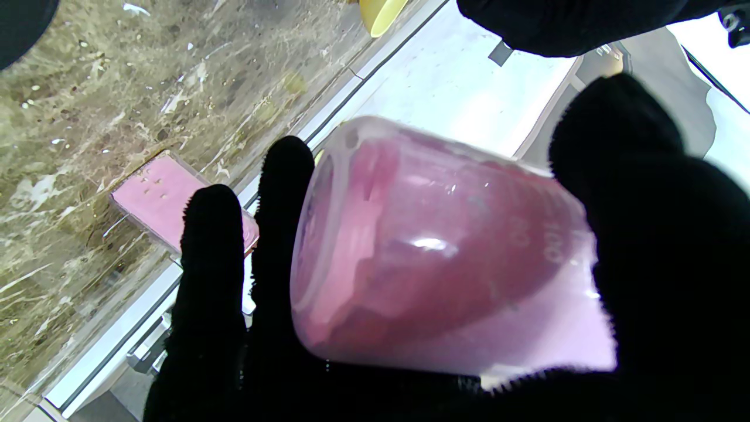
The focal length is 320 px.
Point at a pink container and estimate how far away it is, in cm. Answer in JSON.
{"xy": [443, 288], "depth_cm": 7.3}
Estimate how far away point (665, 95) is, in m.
0.83
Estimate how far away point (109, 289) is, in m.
0.35
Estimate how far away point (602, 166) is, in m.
0.06
